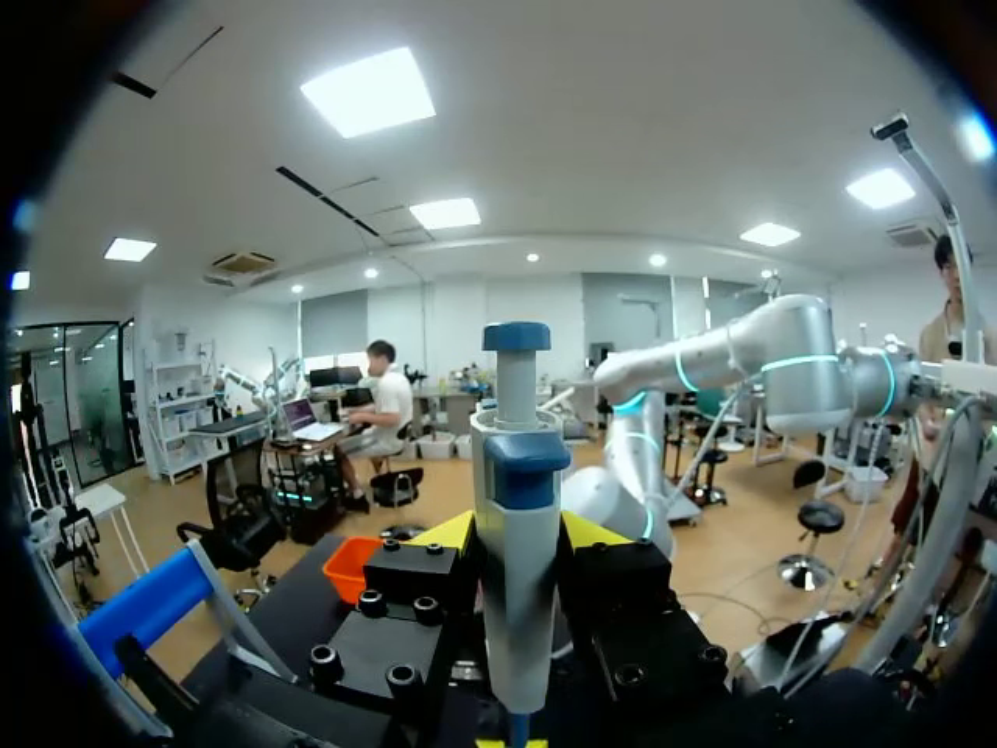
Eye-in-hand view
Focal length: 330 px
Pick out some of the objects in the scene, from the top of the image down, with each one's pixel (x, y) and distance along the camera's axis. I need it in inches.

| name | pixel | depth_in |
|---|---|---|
| computer monitor | [298, 413] | 80.4 |
| laptop | [302, 423] | 81.0 |
| white storage box | [463, 444] | 148.9 |
| white storage box | [438, 446] | 146.3 |
| black office chair | [708, 493] | 91.0 |
| round black stool | [704, 494] | 92.0 |
| orange plastic bin | [345, 568] | 22.9 |

